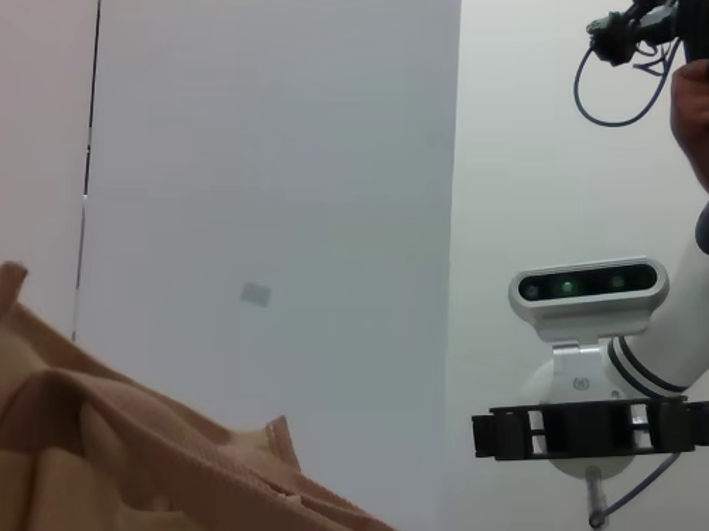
What's the z-distance of point (287, 86) from the camera? (in centimeters)
=> 94.1 cm
what is distance of point (61, 317) to the camera
(in centimeters)
=> 91.6 cm
Point (466, 198) or point (441, 324), which one's closer?
=> point (441, 324)
Please tell me the depth of point (43, 288) as seen from the camera. (in centimeters)
=> 87.2 cm
From where this photo was taken, how far away is point (206, 266)? (in centimeters)
=> 93.7 cm
What is the depth value of point (528, 143)? (in centimeters)
=> 148.3 cm
